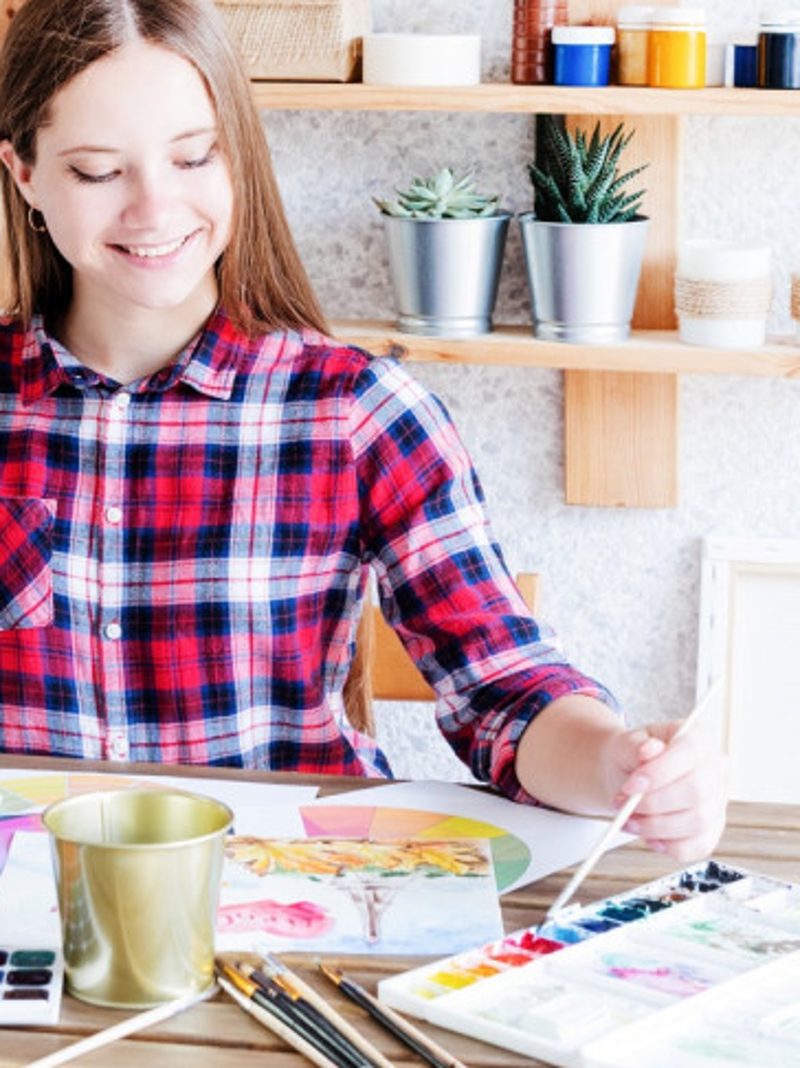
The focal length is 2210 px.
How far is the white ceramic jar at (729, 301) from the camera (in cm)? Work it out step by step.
Endpoints: (721, 242), (721, 349)
Actual size ≈ 10.1 cm
Size in the image = 349 - 242 = 107 px
Depth = focal length · actual size / size in the image = 2210 · 10.1 / 107 = 208.6 cm
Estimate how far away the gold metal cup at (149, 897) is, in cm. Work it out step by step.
Endpoints: (138, 786), (138, 1009)
Actual size ≈ 11.7 cm
Size in the image = 1009 - 786 = 223 px
Depth = focal length · actual size / size in the image = 2210 · 11.7 / 223 = 116.0 cm
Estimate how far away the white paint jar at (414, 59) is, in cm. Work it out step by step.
Endpoints: (362, 59), (481, 59)
Actual size ≈ 11.5 cm
Size in the image = 481 - 362 = 119 px
Depth = focal length · actual size / size in the image = 2210 · 11.5 / 119 = 213.6 cm
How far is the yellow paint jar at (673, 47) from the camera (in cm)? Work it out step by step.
Endpoints: (677, 6), (677, 89)
Actual size ≈ 7.8 cm
Size in the image = 89 - 6 = 83 px
Depth = focal length · actual size / size in the image = 2210 · 7.8 / 83 = 207.7 cm
